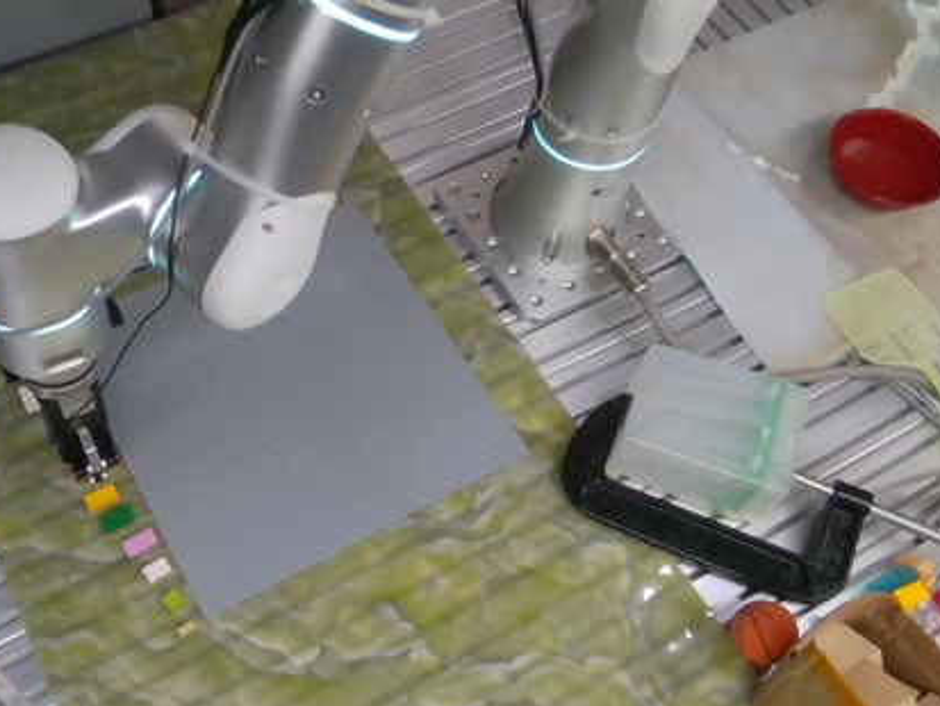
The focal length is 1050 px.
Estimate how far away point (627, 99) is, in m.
0.99
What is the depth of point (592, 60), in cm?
97.6
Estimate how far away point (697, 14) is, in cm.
91.7
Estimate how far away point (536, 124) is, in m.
1.09
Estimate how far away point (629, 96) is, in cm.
99.2
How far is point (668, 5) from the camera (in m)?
0.88
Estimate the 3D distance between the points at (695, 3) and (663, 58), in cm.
6.3
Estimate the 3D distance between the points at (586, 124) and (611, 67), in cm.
7.3
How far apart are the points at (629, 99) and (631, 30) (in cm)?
8.6
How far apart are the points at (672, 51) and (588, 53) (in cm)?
7.5
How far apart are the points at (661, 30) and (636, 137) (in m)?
0.16
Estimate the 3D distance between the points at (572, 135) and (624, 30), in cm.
14.0
